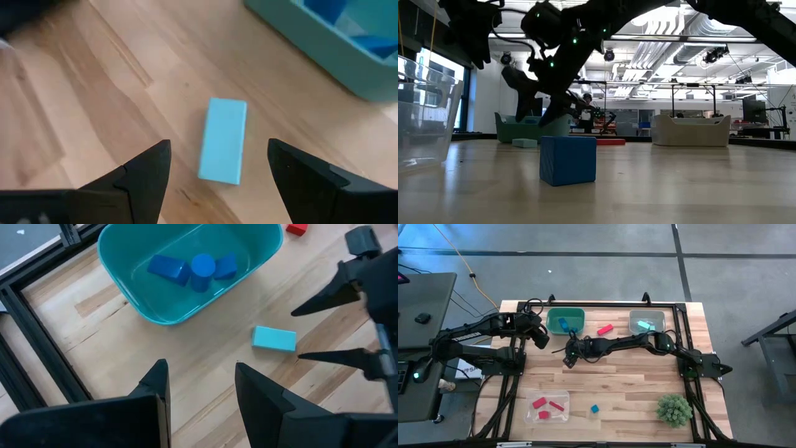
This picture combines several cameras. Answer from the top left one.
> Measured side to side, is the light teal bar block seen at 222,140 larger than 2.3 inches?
no
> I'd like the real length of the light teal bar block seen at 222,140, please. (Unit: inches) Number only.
2.4
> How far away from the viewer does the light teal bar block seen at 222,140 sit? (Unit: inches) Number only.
5.8
